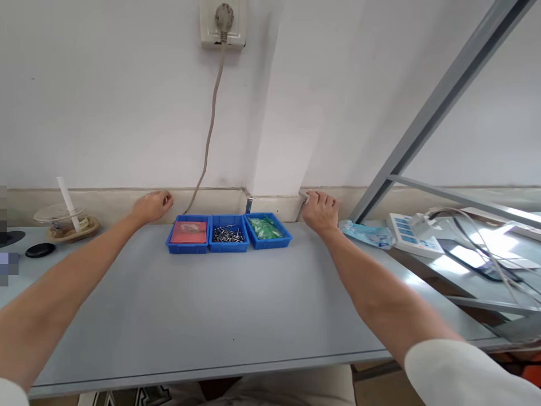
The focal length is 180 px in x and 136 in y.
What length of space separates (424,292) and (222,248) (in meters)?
0.440

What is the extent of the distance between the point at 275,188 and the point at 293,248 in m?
0.226

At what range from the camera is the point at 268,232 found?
46.8 cm

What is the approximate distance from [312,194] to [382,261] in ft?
0.923

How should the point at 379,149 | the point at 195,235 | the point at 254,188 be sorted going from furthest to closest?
the point at 379,149 → the point at 254,188 → the point at 195,235

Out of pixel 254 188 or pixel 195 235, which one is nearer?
pixel 195 235

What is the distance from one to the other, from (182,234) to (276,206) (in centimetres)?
30.9

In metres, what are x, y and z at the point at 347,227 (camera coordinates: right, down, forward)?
(0.227, 0.099, 0.620)

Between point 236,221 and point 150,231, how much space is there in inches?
10.26

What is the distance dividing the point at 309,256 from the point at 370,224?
369 millimetres

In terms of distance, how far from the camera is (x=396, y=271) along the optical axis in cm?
51.9

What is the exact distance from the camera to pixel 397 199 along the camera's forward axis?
37.78 inches

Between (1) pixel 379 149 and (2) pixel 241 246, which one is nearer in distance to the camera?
(2) pixel 241 246

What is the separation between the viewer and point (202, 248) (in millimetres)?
409

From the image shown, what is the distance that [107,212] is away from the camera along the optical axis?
514mm

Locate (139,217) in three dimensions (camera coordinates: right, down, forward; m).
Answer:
(-0.312, 0.047, 0.369)

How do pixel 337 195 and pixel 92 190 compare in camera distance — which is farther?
pixel 337 195

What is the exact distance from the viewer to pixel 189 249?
40.5 centimetres

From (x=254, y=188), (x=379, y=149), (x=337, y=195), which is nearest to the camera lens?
(x=254, y=188)

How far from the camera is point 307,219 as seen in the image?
1.827ft

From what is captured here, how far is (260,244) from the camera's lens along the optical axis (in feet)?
1.521

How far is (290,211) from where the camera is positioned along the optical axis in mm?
621

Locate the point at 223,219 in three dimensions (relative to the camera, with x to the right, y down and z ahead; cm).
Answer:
(-14.8, 7.0, 54.0)
